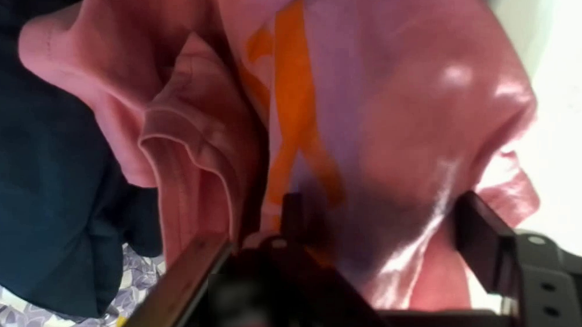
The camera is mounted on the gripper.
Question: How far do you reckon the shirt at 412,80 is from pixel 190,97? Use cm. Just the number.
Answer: 9.8

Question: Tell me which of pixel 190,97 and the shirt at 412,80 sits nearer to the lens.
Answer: shirt at 412,80

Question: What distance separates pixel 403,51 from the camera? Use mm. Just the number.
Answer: 137

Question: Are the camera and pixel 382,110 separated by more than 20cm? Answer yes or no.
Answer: no

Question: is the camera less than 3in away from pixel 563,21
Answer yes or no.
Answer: no

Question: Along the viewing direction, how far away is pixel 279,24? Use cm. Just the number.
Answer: 17.0

